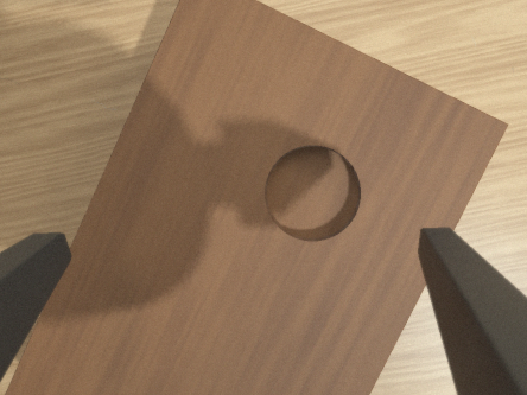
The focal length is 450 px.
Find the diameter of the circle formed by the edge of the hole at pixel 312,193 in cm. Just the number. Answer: 3.3
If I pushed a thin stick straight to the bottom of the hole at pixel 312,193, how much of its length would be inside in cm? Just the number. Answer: 0.8
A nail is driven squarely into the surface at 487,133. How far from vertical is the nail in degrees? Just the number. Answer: 0
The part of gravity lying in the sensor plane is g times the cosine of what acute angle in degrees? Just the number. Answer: 83
